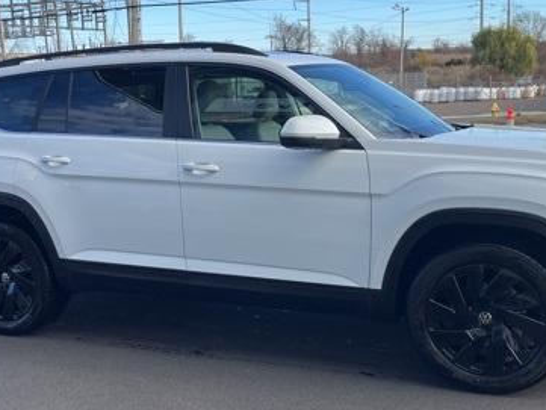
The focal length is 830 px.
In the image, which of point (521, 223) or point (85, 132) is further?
point (85, 132)

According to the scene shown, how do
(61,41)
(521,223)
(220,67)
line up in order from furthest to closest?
1. (61,41)
2. (220,67)
3. (521,223)

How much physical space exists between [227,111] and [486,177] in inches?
63.8

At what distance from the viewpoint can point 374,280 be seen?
456 centimetres

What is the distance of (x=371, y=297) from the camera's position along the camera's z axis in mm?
4584

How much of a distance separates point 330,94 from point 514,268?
4.74 feet

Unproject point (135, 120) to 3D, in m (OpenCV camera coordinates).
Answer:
(-0.87, -0.53, 5.24)

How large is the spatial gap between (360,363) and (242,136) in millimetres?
1540

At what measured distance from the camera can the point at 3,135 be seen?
5.63m

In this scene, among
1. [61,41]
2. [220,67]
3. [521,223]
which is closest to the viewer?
[521,223]

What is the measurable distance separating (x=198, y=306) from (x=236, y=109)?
199 centimetres

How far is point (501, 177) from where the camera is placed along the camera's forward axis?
4219 millimetres

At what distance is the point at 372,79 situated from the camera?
5.61m

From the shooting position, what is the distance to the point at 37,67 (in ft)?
18.6

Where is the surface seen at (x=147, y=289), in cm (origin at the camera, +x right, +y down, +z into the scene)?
(-80, 54, 525)

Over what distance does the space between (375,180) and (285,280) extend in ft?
2.63

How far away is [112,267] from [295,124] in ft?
5.45

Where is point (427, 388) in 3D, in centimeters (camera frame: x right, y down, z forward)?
(86, 102, 457)

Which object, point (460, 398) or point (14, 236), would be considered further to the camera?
point (14, 236)

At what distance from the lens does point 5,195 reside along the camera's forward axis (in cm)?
556

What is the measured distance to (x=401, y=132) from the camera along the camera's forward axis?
4806 millimetres

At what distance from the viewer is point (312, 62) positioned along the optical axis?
5.25 m

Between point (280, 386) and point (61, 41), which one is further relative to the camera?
point (61, 41)
